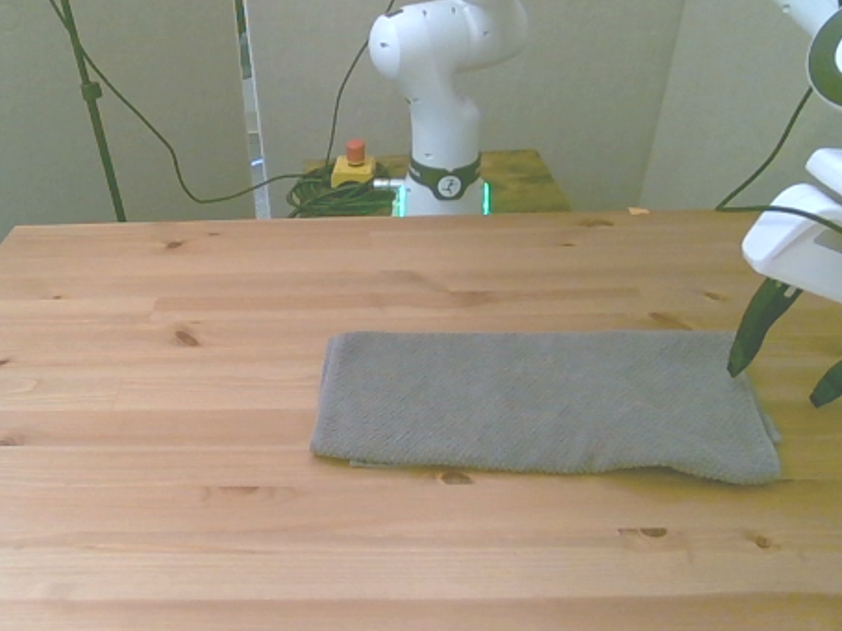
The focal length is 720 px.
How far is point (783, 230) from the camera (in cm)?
56.1
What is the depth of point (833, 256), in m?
0.569
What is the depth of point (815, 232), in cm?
56.2
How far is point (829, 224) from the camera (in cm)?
56.0
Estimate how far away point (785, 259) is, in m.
0.574
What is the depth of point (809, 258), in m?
0.571
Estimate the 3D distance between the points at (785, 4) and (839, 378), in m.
0.351
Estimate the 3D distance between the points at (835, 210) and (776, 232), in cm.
4.1
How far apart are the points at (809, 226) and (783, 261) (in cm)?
3.3
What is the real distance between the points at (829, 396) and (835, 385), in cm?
1.1
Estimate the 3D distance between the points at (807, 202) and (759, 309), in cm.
10.8
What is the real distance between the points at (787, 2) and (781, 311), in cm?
30.2
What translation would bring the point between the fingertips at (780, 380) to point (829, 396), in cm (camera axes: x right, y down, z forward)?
3.9, 1.3, -0.9
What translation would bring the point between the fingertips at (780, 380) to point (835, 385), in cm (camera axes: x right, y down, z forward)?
4.2, 0.3, -1.1
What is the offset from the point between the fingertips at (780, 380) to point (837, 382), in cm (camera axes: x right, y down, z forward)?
4.4, 0.0, -1.1
